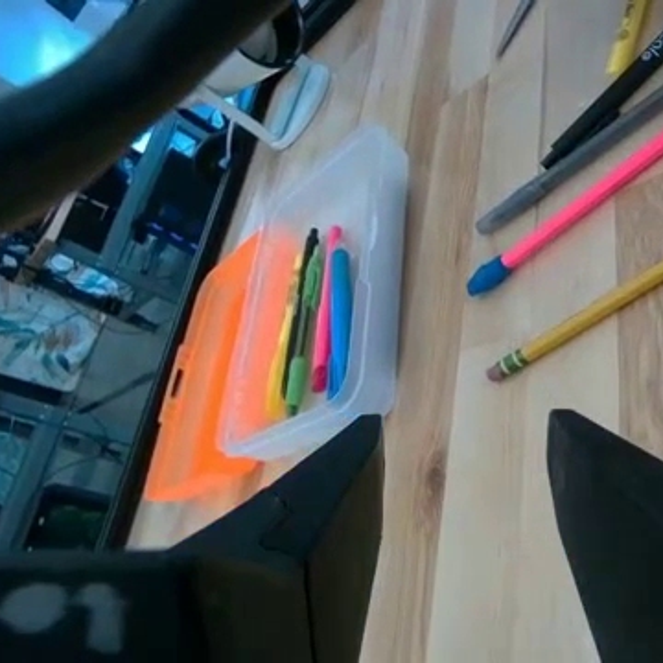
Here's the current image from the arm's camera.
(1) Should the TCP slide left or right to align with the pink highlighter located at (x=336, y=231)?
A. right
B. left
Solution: B
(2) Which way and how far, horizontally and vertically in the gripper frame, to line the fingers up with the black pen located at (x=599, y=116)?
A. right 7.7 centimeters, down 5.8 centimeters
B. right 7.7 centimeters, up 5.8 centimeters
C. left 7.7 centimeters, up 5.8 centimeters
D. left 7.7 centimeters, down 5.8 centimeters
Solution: B
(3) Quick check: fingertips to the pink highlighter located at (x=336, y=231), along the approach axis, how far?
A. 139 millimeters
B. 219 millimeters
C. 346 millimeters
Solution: C
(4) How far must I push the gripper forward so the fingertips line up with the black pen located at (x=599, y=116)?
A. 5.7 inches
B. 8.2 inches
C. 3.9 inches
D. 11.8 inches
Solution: B
